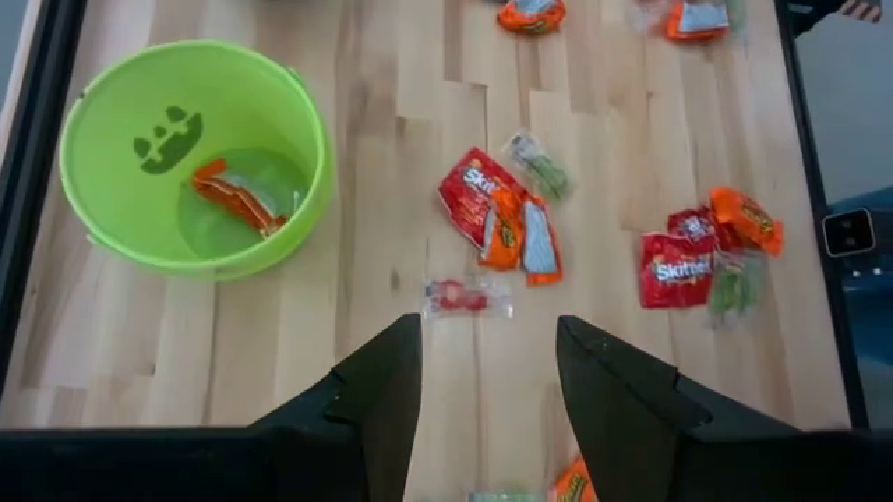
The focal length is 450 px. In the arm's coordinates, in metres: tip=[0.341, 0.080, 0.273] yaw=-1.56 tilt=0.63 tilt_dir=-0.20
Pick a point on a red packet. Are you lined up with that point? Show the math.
Red packet: pixel (677, 257)
Spot straight below the gripper: (414, 364)
Gap right in the image ≈ 0.244 m
Gap up in the image ≈ 0.099 m
Image right, in the arm's axes = (cos(yaw), sin(yaw)) = (cos(-1.56), sin(-1.56)) = (0.011, -1.000)
Image up, in the arm's axes = (-sin(yaw), cos(yaw)) = (1.000, 0.011)
Move = gap right · image right + gap up · image up = 0.244 · (0.011, -1.000) + 0.099 · (1.000, 0.011) = (0.102, -0.243) m
Target = tip + move = (0.341, 0.080) + (0.102, -0.243) = (0.443, -0.163) m
Length of the move = √(0.102² + (-0.243)²) = 0.264 m
Lined up (within 0.02 m)? 0.264 ≥ 0.02, so no
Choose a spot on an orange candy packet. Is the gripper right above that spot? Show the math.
Orange candy packet: pixel (740, 211)
Spot straight below the gripper: (414, 364)
Gap right in the image ≈ 0.317 m
Gap up in the image ≈ 0.149 m
Image right, in the arm's axes = (cos(yaw), sin(yaw)) = (cos(-1.56), sin(-1.56)) = (0.011, -1.000)
Image up, in the arm's axes = (-sin(yaw), cos(yaw)) = (1.000, 0.011)
Move = gap right · image right + gap up · image up = 0.317 · (0.011, -1.000) + 0.149 · (1.000, 0.011) = (0.152, -0.315) m
Target = tip + move = (0.341, 0.080) + (0.152, -0.315) = (0.493, -0.235) m
Length of the move = √(0.152² + (-0.315)²) = 0.350 m
Lined up (within 0.02 m)? 0.350 ≥ 0.02, so no
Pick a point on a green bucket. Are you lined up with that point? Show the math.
Green bucket: pixel (197, 103)
Spot straight below the gripper: (414, 364)
Gap right in the image ≈ -0.168 m
Gap up in the image ≈ 0.182 m
Image right, in the arm's axes = (cos(yaw), sin(yaw)) = (cos(-1.56), sin(-1.56)) = (0.011, -1.000)
Image up, in the arm's axes = (-sin(yaw), cos(yaw)) = (1.000, 0.011)
Move = gap right · image right + gap up · image up = -0.168 · (0.011, -1.000) + 0.182 · (1.000, 0.011) = (0.180, 0.170) m
Target = tip + move = (0.341, 0.080) + (0.180, 0.170) = (0.521, 0.250) m
Length of the move = √(0.180² + 0.170²) = 0.248 m
Lined up (within 0.02 m)? 0.248 ≥ 0.02, so no
